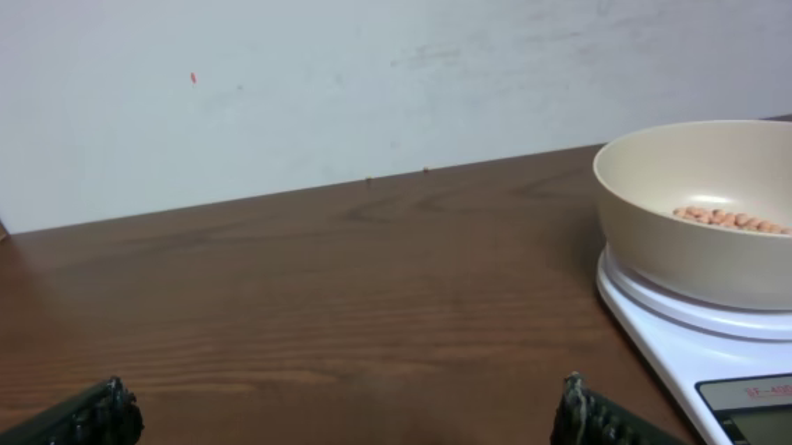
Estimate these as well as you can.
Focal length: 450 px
What depth does the camera see the scale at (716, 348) at?
A: 12.5 centimetres B: 2.9 centimetres C: 6.0 centimetres D: 26.0 centimetres
D
Distance between end-effector fingertips and the bowl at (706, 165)?
A: 37.6 centimetres B: 18.6 centimetres C: 4.5 centimetres D: 9.2 centimetres
A
Give me the side offset to the scale, measured from the fingertips.
A: 21.3 centimetres to the left B: 21.3 centimetres to the right
B
